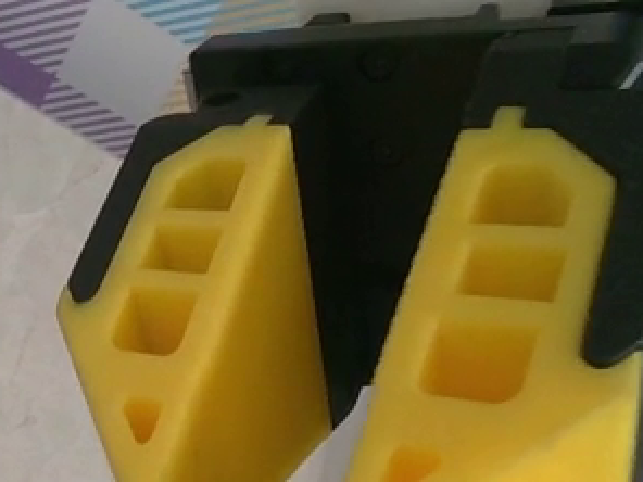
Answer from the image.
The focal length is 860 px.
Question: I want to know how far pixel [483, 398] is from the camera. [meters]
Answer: 0.098 meters

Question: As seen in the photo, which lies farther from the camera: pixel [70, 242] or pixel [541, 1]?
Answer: pixel [70, 242]

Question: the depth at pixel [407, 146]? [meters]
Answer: 0.144 meters

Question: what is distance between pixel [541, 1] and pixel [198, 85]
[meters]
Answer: 0.055 meters

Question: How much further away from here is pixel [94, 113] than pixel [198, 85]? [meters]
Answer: 0.573 meters

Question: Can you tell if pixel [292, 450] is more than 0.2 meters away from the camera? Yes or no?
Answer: no

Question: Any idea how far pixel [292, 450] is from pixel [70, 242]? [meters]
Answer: 0.469 meters

